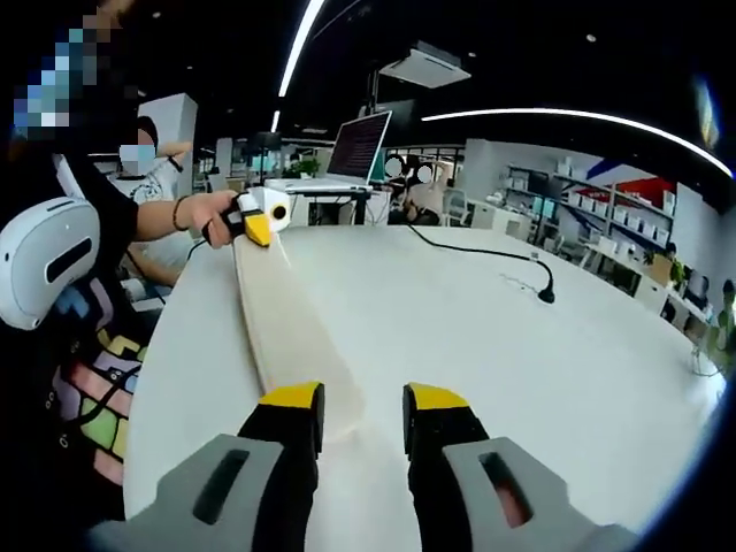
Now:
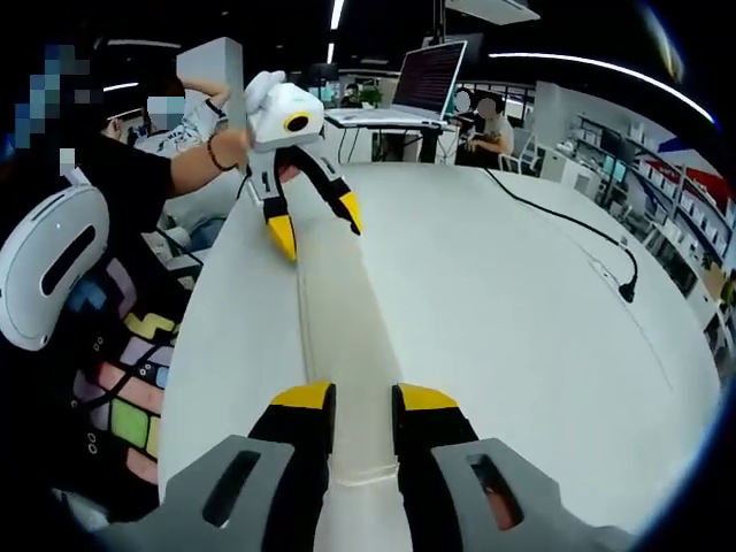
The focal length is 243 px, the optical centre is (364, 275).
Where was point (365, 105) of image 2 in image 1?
[303, 175]
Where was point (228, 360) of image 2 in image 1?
[195, 363]
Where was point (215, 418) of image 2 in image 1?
[184, 405]
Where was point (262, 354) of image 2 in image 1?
[225, 357]
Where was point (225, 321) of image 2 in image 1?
[192, 336]
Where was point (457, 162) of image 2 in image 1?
[387, 224]
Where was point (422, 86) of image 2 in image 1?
[353, 155]
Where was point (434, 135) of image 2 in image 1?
[362, 199]
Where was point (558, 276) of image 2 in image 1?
[474, 294]
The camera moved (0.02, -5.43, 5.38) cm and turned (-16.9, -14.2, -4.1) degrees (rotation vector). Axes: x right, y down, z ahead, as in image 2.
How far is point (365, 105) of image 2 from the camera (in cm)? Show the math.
Same point in image 1: (303, 175)
Lens distortion: too large to triangulate
Depth ≈ 252.7 cm
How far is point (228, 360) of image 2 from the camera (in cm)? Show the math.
Same point in image 1: (195, 363)
Lens distortion: too large to triangulate
Depth ≈ 15.9 cm
